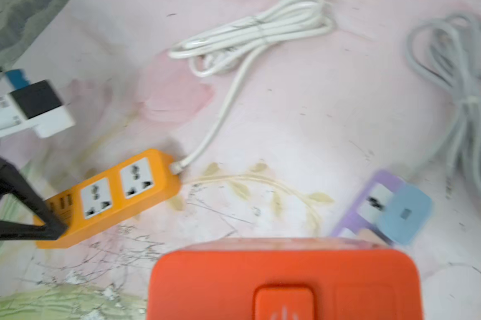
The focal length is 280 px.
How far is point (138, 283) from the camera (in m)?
0.305
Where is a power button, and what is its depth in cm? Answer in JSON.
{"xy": [283, 305], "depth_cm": 5.6}
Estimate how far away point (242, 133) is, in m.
0.333
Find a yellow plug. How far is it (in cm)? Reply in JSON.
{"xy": [136, 183], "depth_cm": 30.2}
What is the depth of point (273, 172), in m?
0.314
